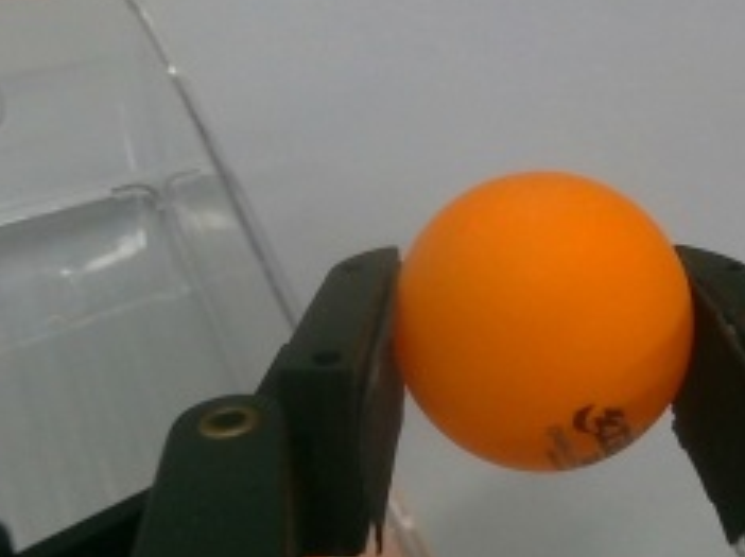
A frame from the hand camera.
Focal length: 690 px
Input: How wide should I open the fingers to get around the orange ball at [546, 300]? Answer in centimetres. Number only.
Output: 3.4
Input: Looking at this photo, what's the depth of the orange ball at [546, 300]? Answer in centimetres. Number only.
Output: 6.9
